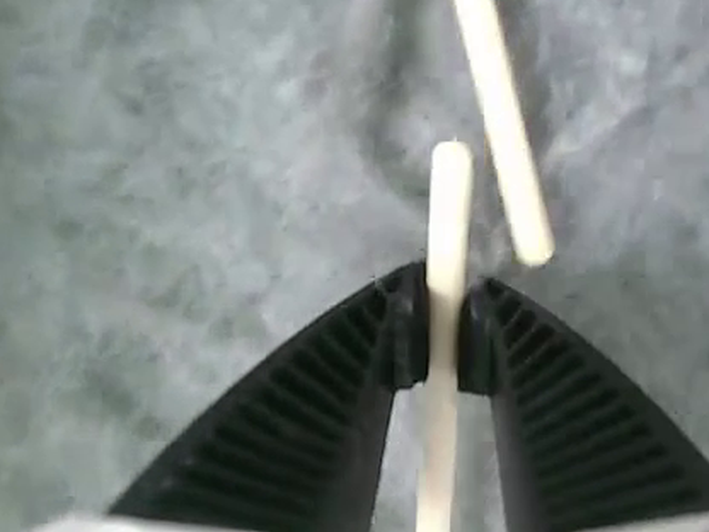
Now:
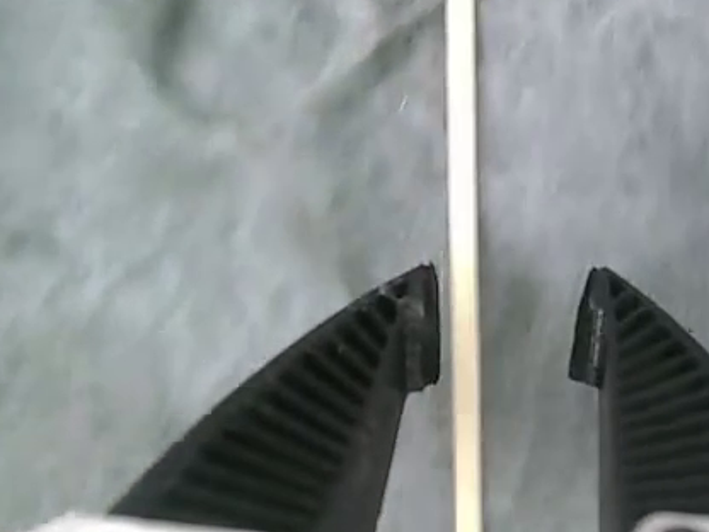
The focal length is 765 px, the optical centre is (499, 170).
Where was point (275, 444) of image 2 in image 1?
on the gripper
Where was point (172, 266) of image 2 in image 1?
hidden
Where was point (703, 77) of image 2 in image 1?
out of view
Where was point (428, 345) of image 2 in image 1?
on the gripper
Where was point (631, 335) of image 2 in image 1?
on the gripper
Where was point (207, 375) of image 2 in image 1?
[415, 478]
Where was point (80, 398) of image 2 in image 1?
hidden
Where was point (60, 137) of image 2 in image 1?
[259, 213]
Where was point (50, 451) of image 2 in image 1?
out of view
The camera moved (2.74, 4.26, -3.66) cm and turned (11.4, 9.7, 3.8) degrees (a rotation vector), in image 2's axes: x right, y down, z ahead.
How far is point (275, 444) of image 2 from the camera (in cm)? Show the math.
In image 1: it moves with the camera, so can't triangulate
Estimated depth ≈ 9.0 cm
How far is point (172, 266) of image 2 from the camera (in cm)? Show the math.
In image 1: hidden, so can't triangulate
Estimated depth ≈ 16.0 cm
